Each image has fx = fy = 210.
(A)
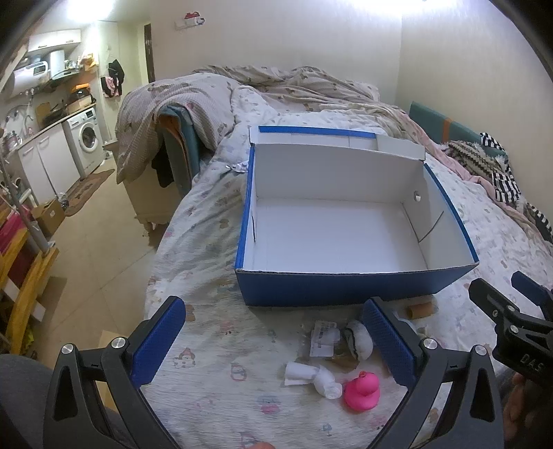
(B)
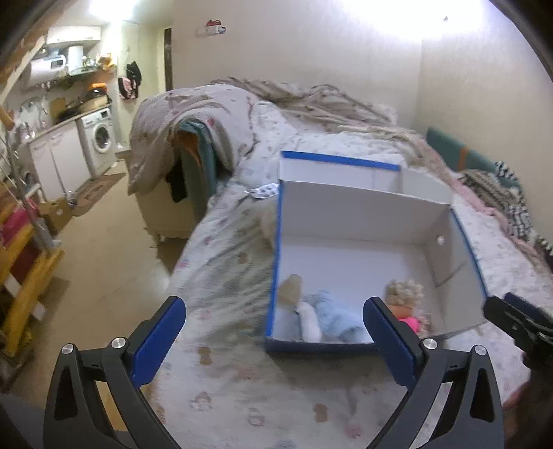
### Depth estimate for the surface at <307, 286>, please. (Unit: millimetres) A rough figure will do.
The photo places the surface at <307, 286> at a depth of 337 millimeters.

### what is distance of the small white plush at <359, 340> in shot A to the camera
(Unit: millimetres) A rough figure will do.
The small white plush at <359, 340> in shot A is at a depth of 211 millimeters.

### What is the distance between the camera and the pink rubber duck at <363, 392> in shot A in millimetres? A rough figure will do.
Measured from the camera, the pink rubber duck at <363, 392> in shot A is 175 millimeters away.

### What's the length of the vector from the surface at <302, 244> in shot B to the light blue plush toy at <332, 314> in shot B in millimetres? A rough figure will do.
The segment joining the surface at <302, 244> in shot B and the light blue plush toy at <332, 314> in shot B has a length of 179 millimeters.

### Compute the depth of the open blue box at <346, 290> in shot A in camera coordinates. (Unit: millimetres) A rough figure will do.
The open blue box at <346, 290> in shot A has a depth from the camera of 233 millimeters.

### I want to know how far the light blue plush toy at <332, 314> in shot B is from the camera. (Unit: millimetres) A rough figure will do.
The light blue plush toy at <332, 314> in shot B appears at a camera distance of 228 millimeters.

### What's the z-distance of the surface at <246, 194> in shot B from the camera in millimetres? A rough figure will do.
The depth of the surface at <246, 194> in shot B is 561 millimeters.

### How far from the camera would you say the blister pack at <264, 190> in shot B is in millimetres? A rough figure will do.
Judging by eye, the blister pack at <264, 190> in shot B is 591 millimeters from the camera.

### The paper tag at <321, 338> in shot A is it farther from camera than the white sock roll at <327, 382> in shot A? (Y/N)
Y

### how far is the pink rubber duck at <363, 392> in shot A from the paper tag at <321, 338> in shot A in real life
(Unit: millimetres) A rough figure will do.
Going straight from the paper tag at <321, 338> in shot A to the pink rubber duck at <363, 392> in shot A covers 94 millimeters.

